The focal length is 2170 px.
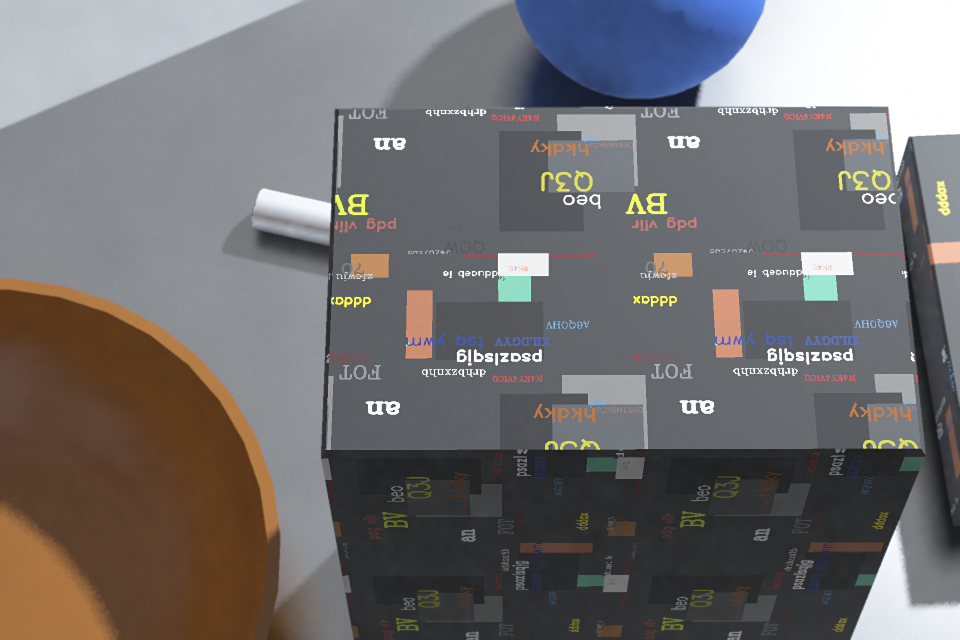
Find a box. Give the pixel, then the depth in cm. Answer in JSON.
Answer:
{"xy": [616, 371], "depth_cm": 34.8}

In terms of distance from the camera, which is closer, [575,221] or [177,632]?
[575,221]

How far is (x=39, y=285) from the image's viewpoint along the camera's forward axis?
508 mm

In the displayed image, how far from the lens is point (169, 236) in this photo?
0.559 meters

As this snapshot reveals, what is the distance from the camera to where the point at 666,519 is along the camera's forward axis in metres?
0.364

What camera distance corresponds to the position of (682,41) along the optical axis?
53.3 cm

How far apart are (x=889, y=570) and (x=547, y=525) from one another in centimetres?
17.2

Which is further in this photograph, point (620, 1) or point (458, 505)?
point (620, 1)

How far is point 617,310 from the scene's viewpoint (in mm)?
353

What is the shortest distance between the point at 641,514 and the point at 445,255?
0.054 metres

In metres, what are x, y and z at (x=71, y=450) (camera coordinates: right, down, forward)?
(-0.098, 0.031, 0.522)

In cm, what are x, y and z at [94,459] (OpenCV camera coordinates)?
(-9.3, 3.3, 52.0)

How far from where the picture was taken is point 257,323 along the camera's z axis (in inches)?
21.53

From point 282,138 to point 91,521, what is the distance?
118 mm

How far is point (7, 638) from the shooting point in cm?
50.3

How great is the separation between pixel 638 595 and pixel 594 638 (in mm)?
24

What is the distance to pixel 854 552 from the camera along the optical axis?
376mm

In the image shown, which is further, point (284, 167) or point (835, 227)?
point (284, 167)
